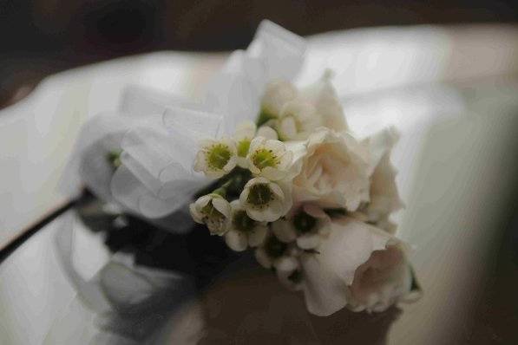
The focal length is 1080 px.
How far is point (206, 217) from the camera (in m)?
0.38
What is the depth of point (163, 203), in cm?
42.0
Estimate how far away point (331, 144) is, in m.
0.39
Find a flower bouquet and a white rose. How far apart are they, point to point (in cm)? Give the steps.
Flower bouquet: pixel (251, 182), depth ≈ 37.3 cm
White rose: pixel (383, 181), depth ≈ 41.0 cm
Difference across the image ≈ 5.0 cm
Depth difference = 41.0 - 37.3 = 3.7 cm
Total distance = √(difference across the image² + depth difference²) = √(5.0² + 3.7²) = 6.2 cm
